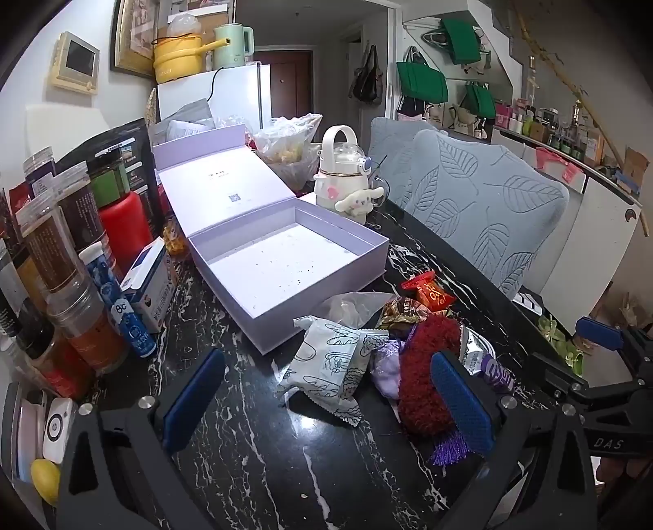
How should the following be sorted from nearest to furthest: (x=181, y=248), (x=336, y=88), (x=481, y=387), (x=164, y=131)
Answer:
(x=481, y=387) < (x=181, y=248) < (x=164, y=131) < (x=336, y=88)

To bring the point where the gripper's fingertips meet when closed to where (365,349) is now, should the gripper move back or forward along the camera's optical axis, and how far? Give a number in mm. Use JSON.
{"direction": "forward", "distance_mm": 82}

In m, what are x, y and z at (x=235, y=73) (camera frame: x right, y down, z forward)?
(-0.384, -0.870, 0.763)

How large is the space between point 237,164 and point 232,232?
0.179 m

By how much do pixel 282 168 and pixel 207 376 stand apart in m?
0.584

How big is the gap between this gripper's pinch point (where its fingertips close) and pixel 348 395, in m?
0.106

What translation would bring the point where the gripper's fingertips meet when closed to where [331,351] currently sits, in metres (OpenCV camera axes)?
(0.006, 0.027, 0.067)

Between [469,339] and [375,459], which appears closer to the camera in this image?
[375,459]

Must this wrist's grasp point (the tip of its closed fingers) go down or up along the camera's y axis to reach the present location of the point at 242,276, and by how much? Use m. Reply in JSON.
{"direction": "up", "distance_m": 0.034}

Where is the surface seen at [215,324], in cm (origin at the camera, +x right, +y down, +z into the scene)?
(-14.1, 6.2, 29.7)

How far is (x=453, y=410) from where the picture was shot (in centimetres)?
8.3

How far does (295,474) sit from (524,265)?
1.686ft

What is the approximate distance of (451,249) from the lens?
1.447ft

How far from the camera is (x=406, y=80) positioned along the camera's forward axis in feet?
4.567

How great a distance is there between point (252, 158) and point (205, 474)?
0.565m

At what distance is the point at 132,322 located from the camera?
22.4 centimetres

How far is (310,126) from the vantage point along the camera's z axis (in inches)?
21.81

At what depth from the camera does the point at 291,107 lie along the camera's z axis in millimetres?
3228

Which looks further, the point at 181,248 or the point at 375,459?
the point at 181,248

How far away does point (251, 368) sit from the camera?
0.250 meters

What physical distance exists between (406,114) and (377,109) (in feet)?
1.210

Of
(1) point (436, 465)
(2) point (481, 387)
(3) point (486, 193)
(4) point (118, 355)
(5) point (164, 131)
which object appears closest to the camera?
(2) point (481, 387)

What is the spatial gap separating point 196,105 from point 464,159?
2.362 feet

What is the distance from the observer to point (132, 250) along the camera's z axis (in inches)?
11.70

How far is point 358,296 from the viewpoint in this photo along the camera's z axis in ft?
0.816

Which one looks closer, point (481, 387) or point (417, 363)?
point (481, 387)

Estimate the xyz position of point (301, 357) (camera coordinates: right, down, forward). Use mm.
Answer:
(-20, 68, 202)
